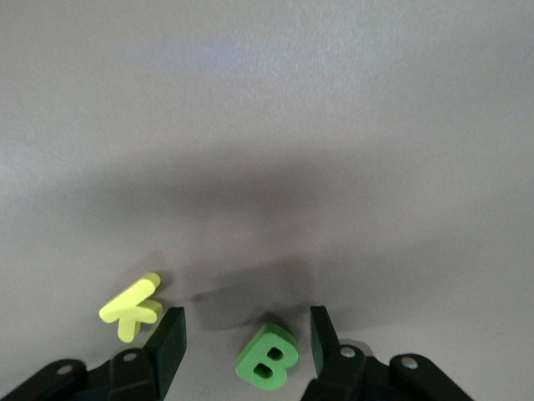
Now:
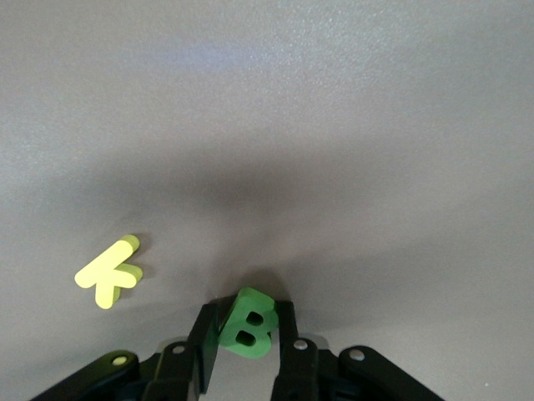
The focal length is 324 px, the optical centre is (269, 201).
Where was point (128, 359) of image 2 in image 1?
on the gripper
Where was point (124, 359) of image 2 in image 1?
on the gripper
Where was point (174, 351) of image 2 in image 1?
on the gripper
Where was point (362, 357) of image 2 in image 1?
on the gripper
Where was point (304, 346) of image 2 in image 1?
on the gripper
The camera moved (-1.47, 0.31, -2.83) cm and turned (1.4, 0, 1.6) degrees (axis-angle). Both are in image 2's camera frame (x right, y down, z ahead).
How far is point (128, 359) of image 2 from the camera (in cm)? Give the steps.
Match in image 1: it moves with the camera, so can't triangulate
Estimated depth ≈ 10.7 cm
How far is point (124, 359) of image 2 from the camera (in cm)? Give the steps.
Match in image 1: it moves with the camera, so can't triangulate
Estimated depth ≈ 10.7 cm
